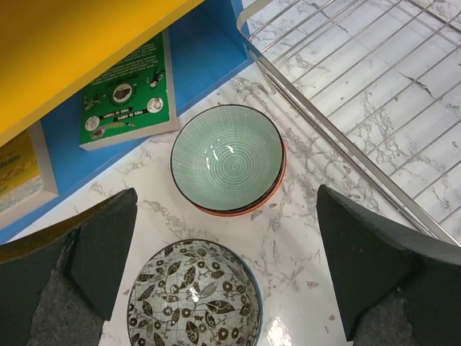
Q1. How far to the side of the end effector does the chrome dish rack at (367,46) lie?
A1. Approximately 179 millimetres to the right.

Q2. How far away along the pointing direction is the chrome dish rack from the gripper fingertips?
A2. Roughly 280 millimetres.

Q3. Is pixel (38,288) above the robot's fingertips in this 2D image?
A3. No.

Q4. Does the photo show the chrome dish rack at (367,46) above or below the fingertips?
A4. The chrome dish rack at (367,46) appears above the fingertips in the photo.

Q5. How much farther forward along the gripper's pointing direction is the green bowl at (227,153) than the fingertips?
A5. Approx. 147 millimetres.

